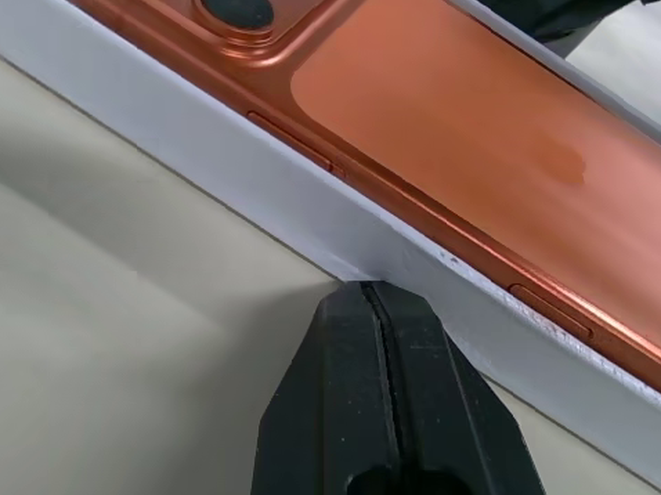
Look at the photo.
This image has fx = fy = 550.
Q: I'm trying to tell which is farther from the camera, point (647, 219) or the white box at (288, 213). Use a full sentence.
A: Comparing how far point (647, 219) and the white box at (288, 213) are from the camera, the farther is point (647, 219).
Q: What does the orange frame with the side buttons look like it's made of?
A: Shiny metal
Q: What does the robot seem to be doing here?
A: It seems to be handling an open box with a phone in it.
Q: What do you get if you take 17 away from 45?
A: Taking 17 away from 45 leaves 28.
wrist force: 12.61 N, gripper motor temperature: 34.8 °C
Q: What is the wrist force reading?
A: The wrist force reads 12.61 N.
Q: How far does the camera sit from point (202, 13), in cm? A rough figure will do. Use a full sentence.
A: Along the camera's viewing axis, point (202, 13) is 9 centimeters out.
Q: Say the depth of point (628, 398). Answer in cm. A rough figure will do. Use a full sentence.
A: The distance from the camera to point (628, 398) comes out to 9 centimeters.
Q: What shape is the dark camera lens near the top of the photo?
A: Round
